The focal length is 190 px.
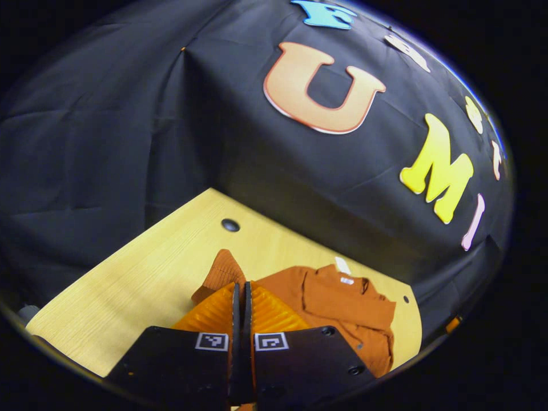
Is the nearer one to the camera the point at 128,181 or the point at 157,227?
the point at 157,227

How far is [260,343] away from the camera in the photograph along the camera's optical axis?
0.182 feet

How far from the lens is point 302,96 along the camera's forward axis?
0.39m

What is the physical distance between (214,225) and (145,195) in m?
0.32

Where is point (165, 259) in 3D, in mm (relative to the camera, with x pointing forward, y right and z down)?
(277, -195, 113)

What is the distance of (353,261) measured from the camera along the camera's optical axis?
1.937 ft

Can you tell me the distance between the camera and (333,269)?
43.4 cm

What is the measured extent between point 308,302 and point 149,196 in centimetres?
60.7

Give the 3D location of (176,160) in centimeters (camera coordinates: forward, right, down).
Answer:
(51.4, -31.0, -17.1)

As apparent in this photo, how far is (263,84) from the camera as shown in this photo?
14.96 inches

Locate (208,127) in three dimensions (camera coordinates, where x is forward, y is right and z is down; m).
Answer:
(0.462, -0.182, -0.262)

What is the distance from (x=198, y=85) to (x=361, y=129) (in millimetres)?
470

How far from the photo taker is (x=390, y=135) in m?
0.41

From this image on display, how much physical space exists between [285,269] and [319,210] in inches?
9.27

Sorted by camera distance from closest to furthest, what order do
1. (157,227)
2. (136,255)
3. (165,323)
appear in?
(165,323), (136,255), (157,227)

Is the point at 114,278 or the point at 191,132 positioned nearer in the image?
the point at 114,278

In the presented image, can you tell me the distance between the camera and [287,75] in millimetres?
367

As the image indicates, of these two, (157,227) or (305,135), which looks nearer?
(157,227)

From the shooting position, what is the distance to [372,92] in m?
0.36

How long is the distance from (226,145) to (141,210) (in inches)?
15.98

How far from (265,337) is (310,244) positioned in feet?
1.72

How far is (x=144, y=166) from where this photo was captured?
461 millimetres

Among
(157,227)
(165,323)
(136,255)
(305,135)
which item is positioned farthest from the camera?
(305,135)
